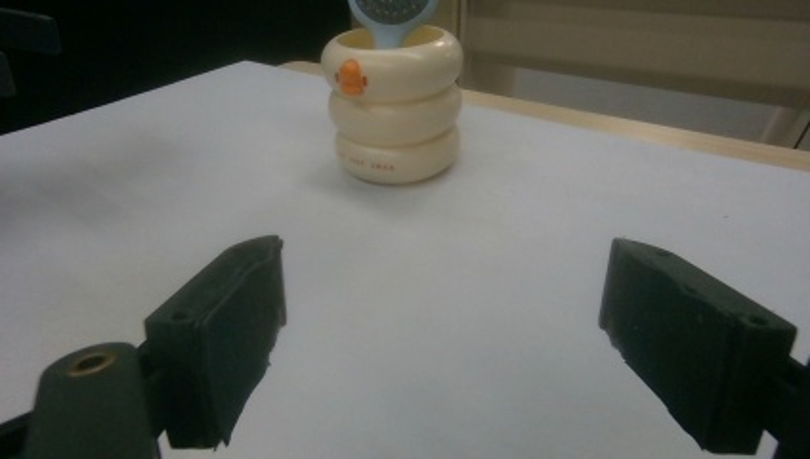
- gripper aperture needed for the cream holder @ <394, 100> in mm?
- For the cream holder @ <394, 100>, the width is 98mm.
